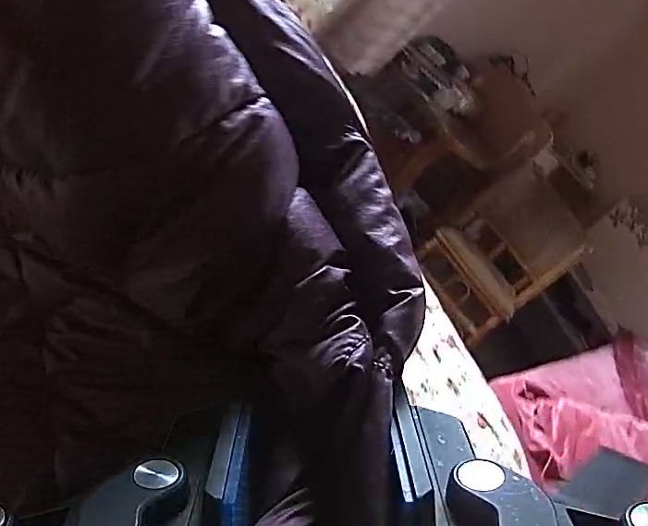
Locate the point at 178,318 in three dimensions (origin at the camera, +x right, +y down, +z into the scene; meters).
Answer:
(-0.029, 0.011, 0.111)

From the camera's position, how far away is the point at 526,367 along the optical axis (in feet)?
6.959

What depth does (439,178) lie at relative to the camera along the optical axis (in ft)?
6.603

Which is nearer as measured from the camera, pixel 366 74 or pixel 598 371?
pixel 598 371

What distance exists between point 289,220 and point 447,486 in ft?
0.194

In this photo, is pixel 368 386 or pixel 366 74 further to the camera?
pixel 366 74

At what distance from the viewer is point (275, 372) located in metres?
0.110

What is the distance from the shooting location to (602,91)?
2679 mm

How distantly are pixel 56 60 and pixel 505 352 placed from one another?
84.80 inches

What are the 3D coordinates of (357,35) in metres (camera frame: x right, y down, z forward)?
(0.099, -0.663, 1.568)

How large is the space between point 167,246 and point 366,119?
6.100ft

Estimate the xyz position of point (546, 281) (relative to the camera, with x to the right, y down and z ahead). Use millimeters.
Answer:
(760, 69, 1840)

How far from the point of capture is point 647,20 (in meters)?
2.493

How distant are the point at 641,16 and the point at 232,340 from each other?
10.361ft

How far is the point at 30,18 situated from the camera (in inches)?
3.60

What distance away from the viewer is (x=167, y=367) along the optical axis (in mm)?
116

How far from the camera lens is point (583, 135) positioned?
2.765 meters

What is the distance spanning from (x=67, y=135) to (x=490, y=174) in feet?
6.601

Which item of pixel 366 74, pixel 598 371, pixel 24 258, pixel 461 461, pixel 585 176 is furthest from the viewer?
pixel 585 176

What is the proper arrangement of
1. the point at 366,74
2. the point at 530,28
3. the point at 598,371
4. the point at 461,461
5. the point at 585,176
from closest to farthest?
the point at 461,461
the point at 598,371
the point at 366,74
the point at 530,28
the point at 585,176

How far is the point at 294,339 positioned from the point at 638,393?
185.5 centimetres

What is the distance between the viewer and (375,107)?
1894 millimetres

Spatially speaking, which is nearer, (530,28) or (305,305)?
(305,305)
